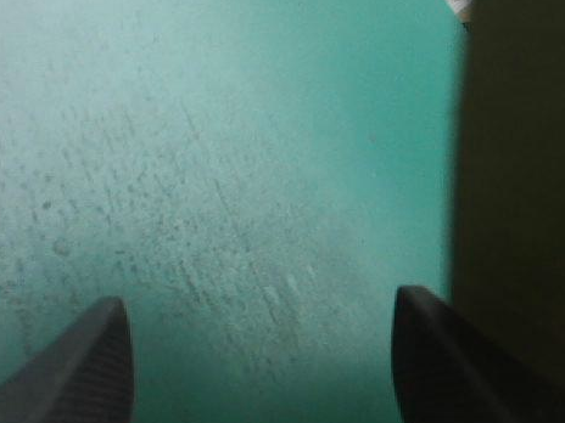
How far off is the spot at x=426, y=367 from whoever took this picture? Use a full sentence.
From the viewpoint of this photo, the spot at x=426, y=367 is 0.102 meters away.
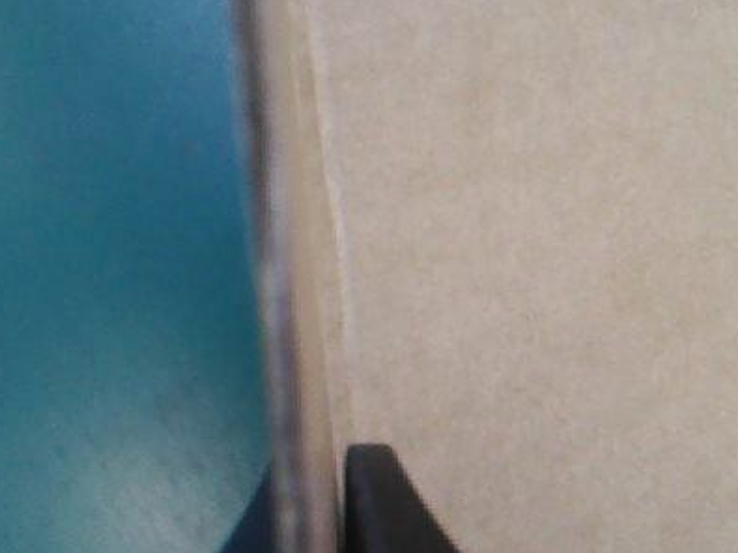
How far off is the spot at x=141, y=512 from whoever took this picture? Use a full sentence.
From the viewpoint of this photo, the spot at x=141, y=512 is 0.276 meters away.
